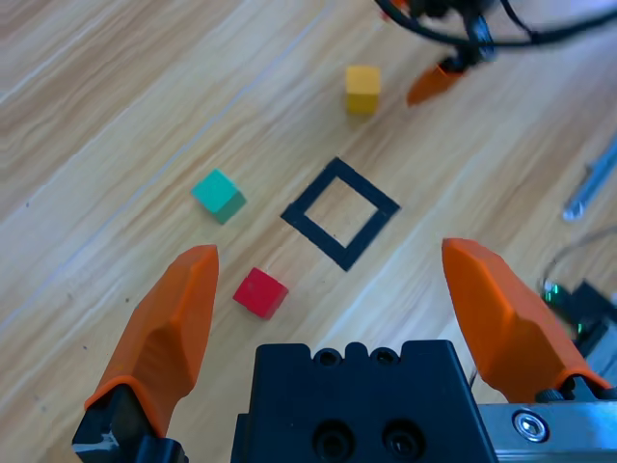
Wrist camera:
Q: Could you work out the distance between the point at (149,204) and the point at (260,270) in cm?
A: 17.7cm.
Q: What depth does the camera see the point at (559,390) at in cm?
A: 8.3cm.
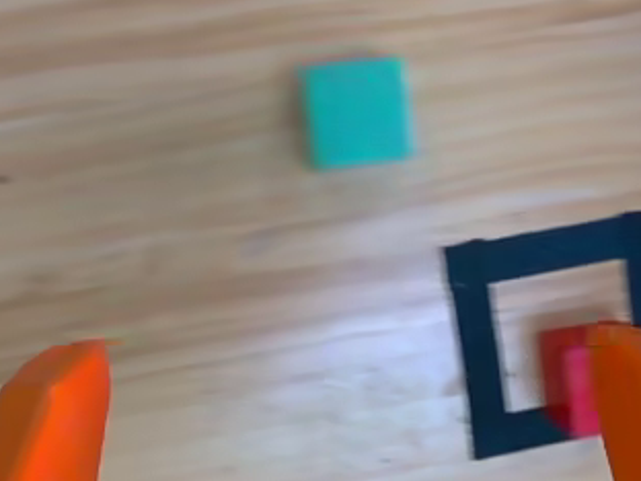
Q: Could you work out the distance between the point at (623,383) and the point at (134,52) in cm?
A: 28.7cm.
Q: What depth does the camera see the point at (428,428) at in cm?
A: 37.7cm.
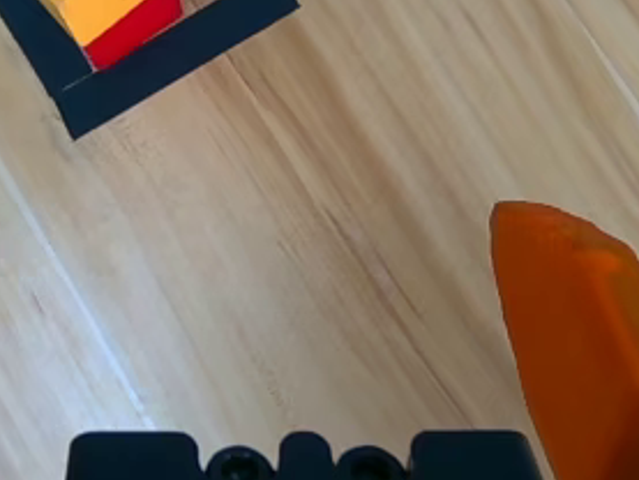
Q: Could you work out the distance between the point at (130,38) and the point at (386,188) in cm?
A: 11.1cm.
Q: What depth does the camera see the point at (547,33) at in cm?
A: 35.5cm.
